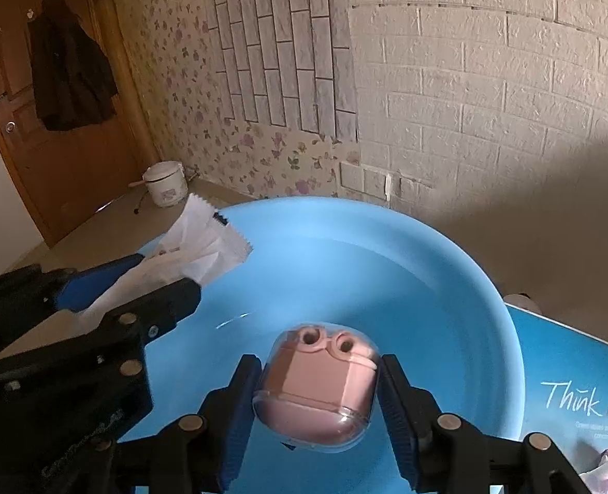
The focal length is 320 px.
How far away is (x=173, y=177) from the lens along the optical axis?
1638mm

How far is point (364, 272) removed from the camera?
0.771 ft

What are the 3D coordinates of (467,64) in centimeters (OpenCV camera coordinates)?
(34.1, -40.4, 53.5)

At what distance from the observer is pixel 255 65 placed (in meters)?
0.967

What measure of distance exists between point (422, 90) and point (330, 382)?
74.6 cm

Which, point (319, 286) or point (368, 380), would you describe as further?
point (319, 286)

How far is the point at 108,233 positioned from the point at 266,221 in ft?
6.033

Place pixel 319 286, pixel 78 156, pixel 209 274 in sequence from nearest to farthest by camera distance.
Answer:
pixel 209 274 → pixel 319 286 → pixel 78 156

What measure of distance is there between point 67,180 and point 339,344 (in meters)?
2.297

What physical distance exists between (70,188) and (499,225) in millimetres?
2339

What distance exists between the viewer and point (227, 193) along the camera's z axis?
1587 millimetres

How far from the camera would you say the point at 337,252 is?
240 mm

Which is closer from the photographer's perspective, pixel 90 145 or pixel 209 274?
pixel 209 274

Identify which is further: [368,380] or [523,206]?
[523,206]

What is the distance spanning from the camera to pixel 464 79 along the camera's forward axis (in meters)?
0.562

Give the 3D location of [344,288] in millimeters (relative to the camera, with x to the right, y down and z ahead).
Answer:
(32, 32, 247)

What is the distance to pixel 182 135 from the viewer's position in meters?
1.631

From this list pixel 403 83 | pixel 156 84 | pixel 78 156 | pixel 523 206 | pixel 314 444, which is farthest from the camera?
pixel 78 156

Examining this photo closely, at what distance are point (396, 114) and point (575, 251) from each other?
564mm

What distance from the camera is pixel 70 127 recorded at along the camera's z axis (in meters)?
1.540

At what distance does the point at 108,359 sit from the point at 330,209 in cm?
18.0

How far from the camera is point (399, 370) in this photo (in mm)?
95

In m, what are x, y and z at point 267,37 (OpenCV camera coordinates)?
(-0.124, -0.681, 0.857)
